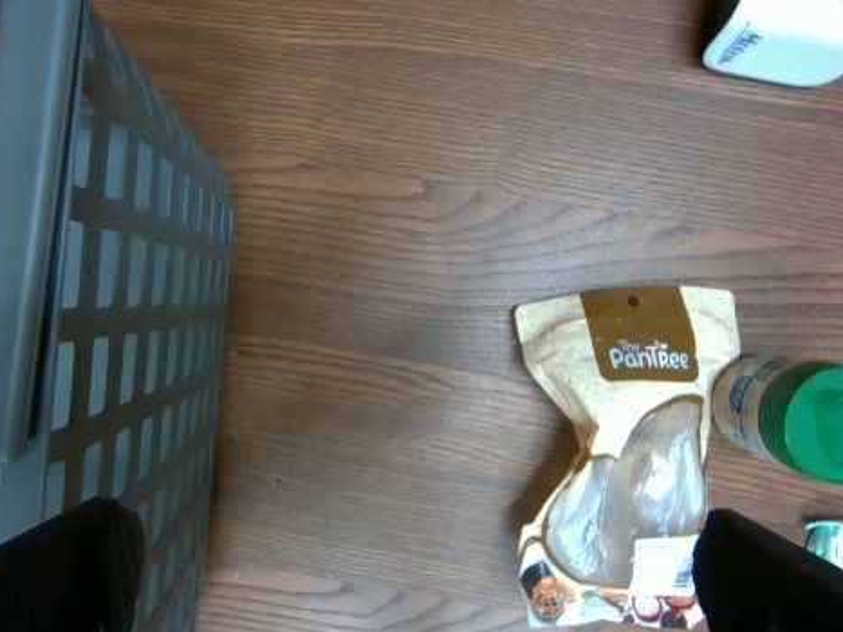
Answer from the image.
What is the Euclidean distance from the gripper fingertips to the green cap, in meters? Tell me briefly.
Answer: Looks like 0.324m.
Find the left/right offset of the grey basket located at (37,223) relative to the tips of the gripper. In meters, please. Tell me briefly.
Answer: Probably 0.086m left.
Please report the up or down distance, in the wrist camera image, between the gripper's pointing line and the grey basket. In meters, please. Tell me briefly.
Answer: You need 0.035m up.
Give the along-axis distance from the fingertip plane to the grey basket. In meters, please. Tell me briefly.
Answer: That'd be 0.060m.
